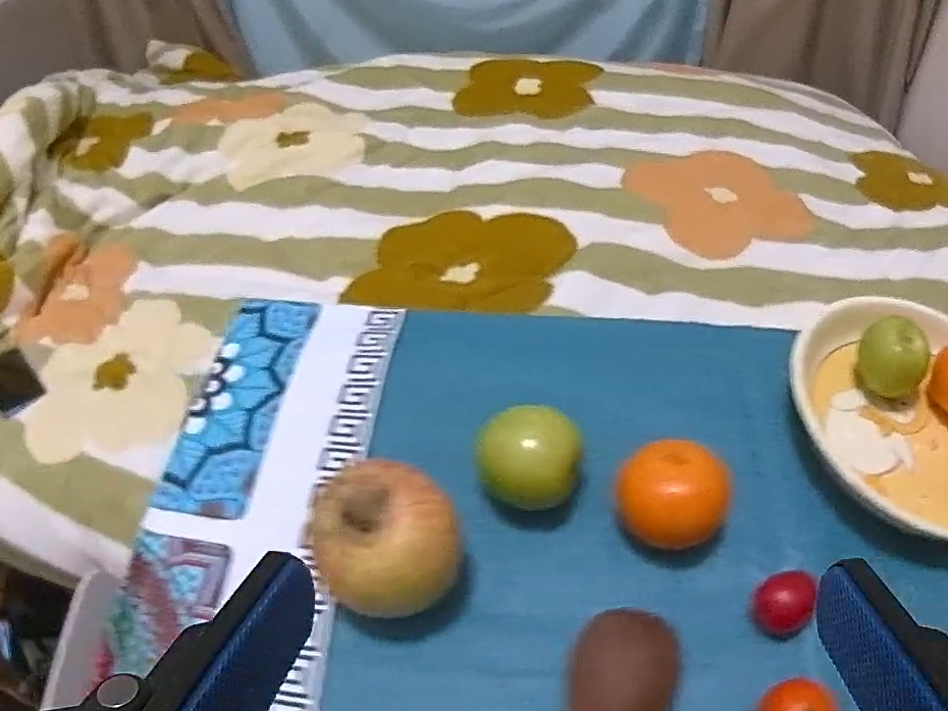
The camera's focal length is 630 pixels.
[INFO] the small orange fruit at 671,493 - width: 2.2 inches
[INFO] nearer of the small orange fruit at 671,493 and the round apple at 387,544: The round apple
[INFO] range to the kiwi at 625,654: 9.6 inches
